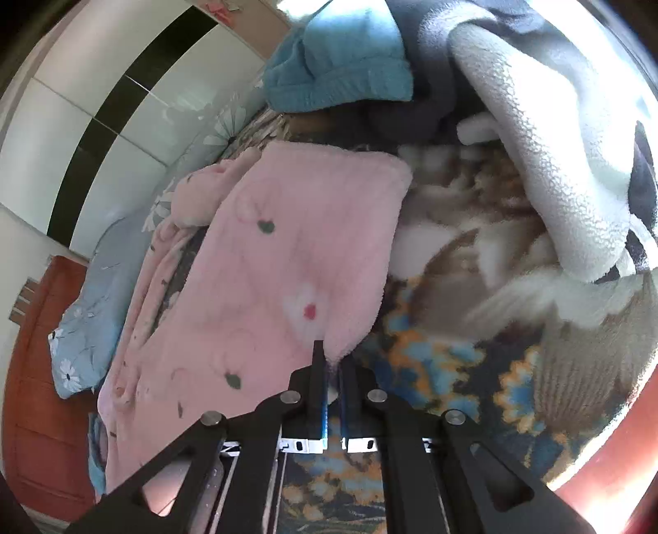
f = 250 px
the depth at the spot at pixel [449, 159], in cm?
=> 13 centimeters or so.
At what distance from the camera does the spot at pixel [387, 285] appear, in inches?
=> 5 inches, roughly.
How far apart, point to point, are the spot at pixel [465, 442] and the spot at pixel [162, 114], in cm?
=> It comes to 199 centimeters.
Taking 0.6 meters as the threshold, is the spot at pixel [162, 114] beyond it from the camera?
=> yes
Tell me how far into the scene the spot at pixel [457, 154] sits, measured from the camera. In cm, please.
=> Depth: 12 centimeters.
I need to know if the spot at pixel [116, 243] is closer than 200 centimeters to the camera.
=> yes
